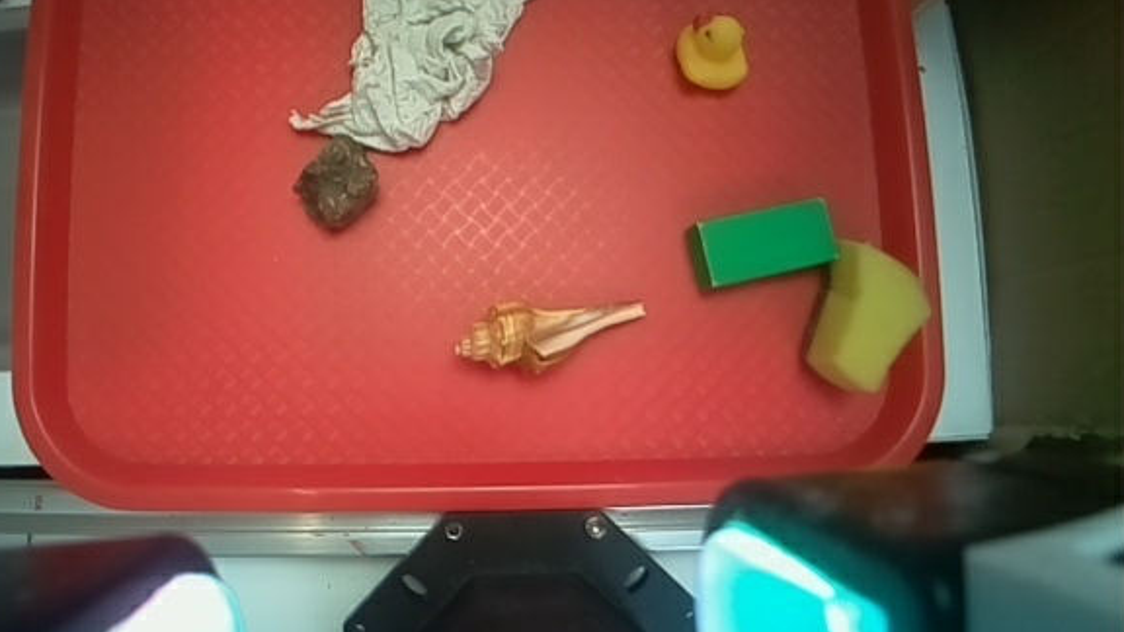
The dark brown rock is approximately 3.6 centimeters in width.
Physically, the green block is about 6.5 centimeters in length.
The camera depth at the red tray is 27.6 centimeters.
The white paper near (418,45) lies at a distance from the dark brown rock near (336,184) of about 7.3 centimeters.
